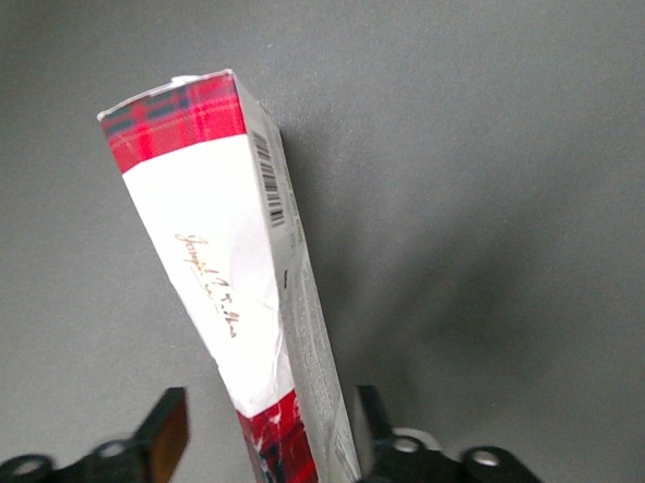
Give a pixel on the red cookie box, and its distance along the optical axis in cm.
[233, 293], 12.1 cm
